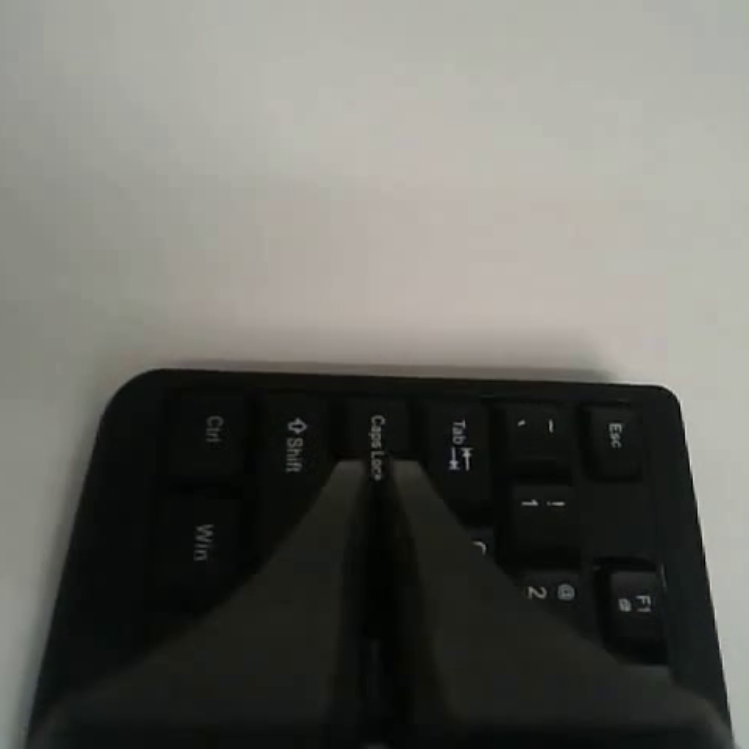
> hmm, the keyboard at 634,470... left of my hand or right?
right
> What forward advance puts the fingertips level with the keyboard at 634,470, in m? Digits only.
0.058
